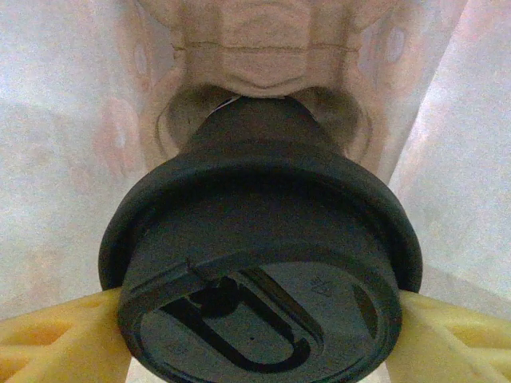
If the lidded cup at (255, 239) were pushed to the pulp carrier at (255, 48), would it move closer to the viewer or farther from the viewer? farther
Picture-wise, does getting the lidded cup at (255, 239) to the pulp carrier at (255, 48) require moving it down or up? up
